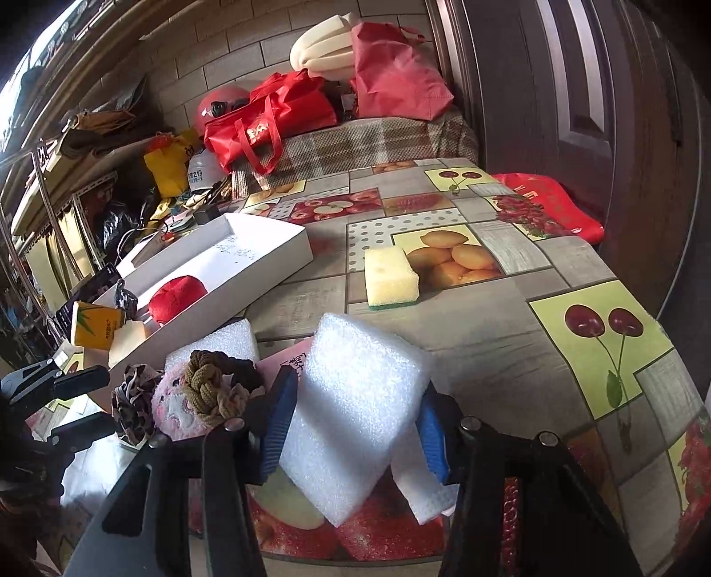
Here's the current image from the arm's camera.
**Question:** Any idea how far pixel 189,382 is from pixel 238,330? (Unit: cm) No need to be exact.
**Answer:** approx. 9 cm

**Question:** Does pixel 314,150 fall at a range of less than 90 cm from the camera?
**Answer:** yes

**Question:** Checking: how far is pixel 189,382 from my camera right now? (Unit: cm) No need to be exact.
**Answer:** approx. 13 cm

